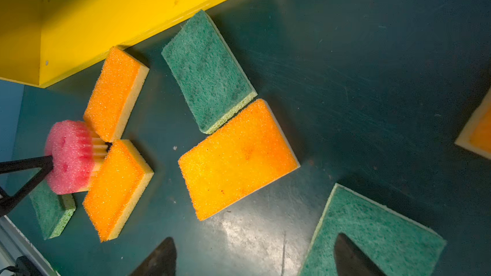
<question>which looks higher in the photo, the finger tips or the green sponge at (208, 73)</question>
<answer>the green sponge at (208, 73)</answer>
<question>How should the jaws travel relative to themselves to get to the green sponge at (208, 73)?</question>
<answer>left by 4.4 centimetres, up by 4.9 centimetres, forward by 15.3 centimetres</answer>
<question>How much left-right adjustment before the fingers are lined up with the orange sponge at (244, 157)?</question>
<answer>left by 0.4 centimetres</answer>
